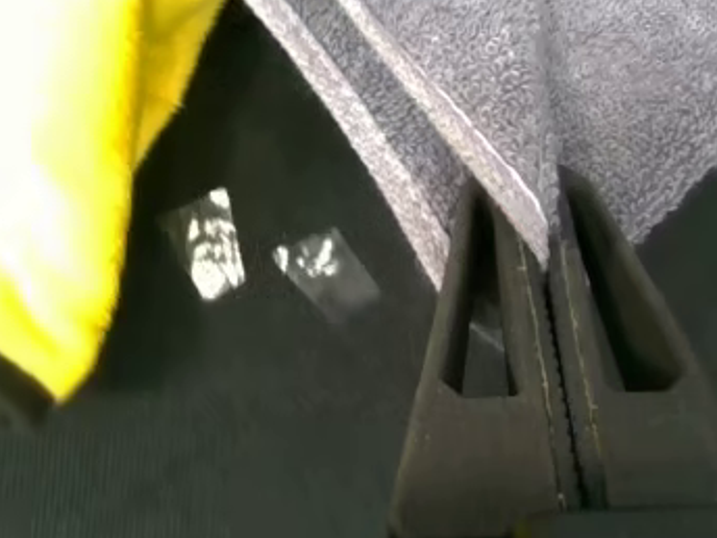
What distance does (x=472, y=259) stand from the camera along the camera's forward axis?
107mm

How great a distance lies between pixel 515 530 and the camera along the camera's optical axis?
6.8 centimetres

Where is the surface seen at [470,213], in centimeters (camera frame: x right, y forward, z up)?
(1.9, 11.2, 0.9)

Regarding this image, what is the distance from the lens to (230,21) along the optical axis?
0.201 metres

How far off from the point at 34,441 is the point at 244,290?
0.073m

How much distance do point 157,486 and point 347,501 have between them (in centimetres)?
5.5

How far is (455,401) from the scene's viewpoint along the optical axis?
82mm

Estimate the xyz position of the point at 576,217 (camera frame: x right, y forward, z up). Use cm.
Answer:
(3.6, 10.9, 0.8)

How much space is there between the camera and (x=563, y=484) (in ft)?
0.241

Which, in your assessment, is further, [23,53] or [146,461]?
[146,461]

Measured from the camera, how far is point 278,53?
201 millimetres

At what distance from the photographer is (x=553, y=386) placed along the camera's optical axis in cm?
8.4

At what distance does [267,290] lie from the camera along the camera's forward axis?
20.1 cm

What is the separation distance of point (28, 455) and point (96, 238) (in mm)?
80

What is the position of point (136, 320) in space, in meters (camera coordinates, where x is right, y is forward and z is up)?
(-0.064, 0.202, -0.015)

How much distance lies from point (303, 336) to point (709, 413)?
138 millimetres

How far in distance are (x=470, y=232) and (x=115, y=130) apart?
0.096m

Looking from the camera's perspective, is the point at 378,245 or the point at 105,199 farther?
the point at 378,245

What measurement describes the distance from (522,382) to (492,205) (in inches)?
1.52

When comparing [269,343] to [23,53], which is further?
[269,343]

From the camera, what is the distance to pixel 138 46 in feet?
0.542
